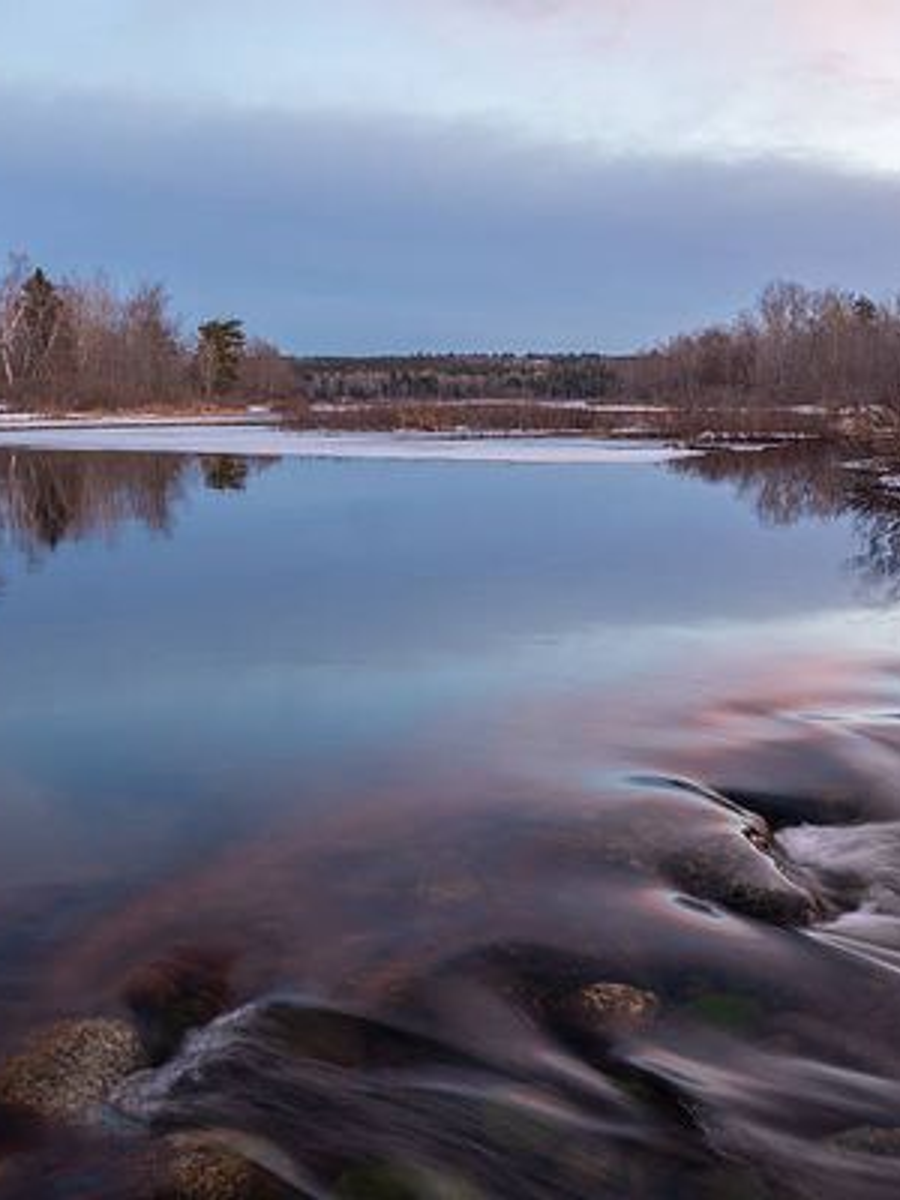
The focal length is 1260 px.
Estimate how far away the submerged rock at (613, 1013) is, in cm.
426.2
